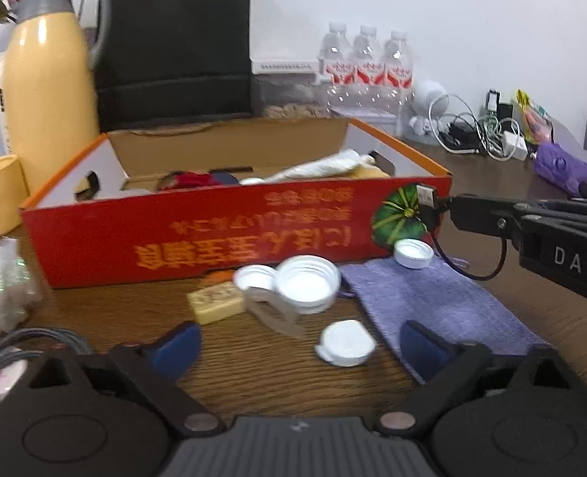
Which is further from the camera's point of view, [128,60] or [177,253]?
[128,60]

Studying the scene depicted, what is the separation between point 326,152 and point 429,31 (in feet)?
1.39

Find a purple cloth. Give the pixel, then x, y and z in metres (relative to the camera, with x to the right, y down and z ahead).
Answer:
(438,305), at (0.097, 0.045, 0.208)

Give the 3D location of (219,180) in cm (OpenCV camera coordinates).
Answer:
(-7.6, -6.0, 33.5)

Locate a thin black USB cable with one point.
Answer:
(479, 278)

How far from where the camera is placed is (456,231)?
1.007 ft

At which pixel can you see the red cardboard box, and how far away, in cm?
(212,237), 22.0 cm

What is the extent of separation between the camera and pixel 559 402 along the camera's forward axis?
51 millimetres

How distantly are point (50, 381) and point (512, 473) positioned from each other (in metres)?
0.11

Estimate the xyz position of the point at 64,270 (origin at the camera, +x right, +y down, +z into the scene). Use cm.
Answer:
(-17.1, 2.4, 20.7)

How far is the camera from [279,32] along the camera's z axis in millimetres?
541

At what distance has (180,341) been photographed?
0.12 meters

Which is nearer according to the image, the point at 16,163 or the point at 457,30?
the point at 16,163

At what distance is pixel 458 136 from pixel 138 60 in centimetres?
62.9

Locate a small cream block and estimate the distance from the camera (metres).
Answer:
(215,303), 0.198 metres

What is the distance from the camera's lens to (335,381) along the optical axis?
6.44 inches

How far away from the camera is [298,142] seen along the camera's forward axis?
1.402 feet

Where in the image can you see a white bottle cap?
[345,342]

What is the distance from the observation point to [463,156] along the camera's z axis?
1.885 ft

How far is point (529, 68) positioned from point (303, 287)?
2.914 ft

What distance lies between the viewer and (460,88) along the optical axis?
2.127 feet

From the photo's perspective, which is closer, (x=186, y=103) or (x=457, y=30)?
(x=186, y=103)
